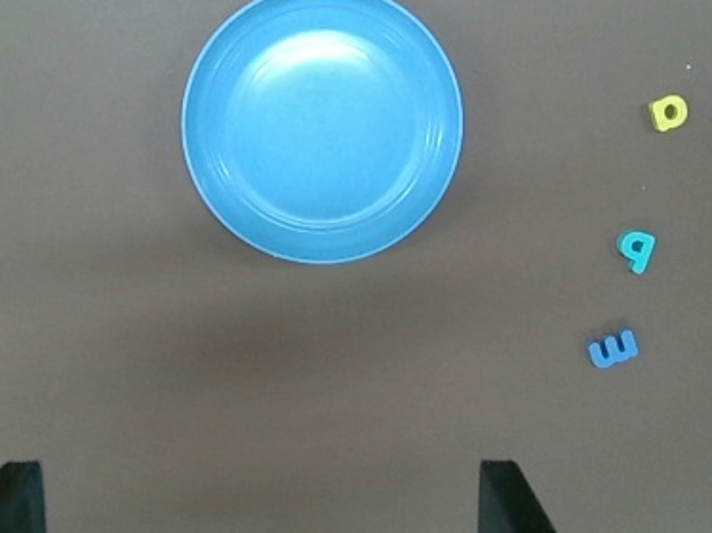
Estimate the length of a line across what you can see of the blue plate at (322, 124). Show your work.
Physical size: about 20.1 cm
Opposite edges: (179, 124), (463, 124)
Size in the image = 463 - 179 = 284 px
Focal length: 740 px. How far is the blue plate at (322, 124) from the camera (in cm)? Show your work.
Distance from the camera = focal length * physical size / size in the image = 740 * 20.1 / 284 = 52.4 cm
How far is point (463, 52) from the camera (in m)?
0.539
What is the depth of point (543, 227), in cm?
56.5
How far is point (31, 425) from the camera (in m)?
0.569
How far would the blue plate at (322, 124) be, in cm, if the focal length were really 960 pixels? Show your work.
Distance from the camera = focal length * physical size / size in the image = 960 * 20.1 / 284 = 67.9 cm
